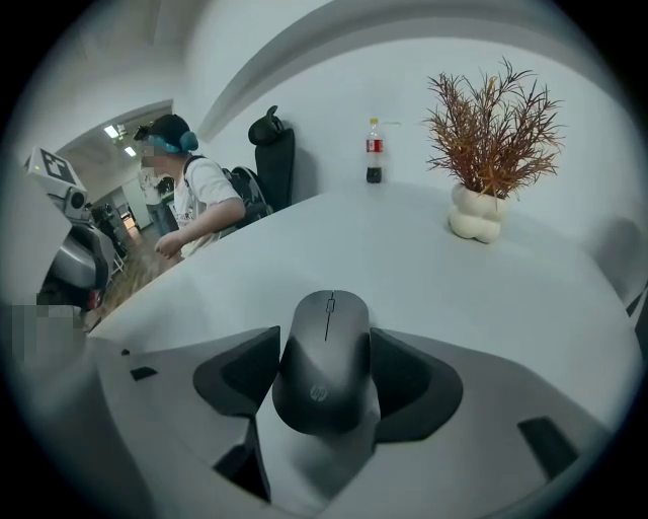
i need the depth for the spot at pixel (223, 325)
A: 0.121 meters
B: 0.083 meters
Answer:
A
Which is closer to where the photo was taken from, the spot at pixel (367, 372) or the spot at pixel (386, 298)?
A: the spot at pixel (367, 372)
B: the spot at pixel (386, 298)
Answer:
A
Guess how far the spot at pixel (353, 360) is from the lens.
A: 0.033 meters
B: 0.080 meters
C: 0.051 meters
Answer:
B
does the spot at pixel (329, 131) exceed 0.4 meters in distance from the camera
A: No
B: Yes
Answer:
B
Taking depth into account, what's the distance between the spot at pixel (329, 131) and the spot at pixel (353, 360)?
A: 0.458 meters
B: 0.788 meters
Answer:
B
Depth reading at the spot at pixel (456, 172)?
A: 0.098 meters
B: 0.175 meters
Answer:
B
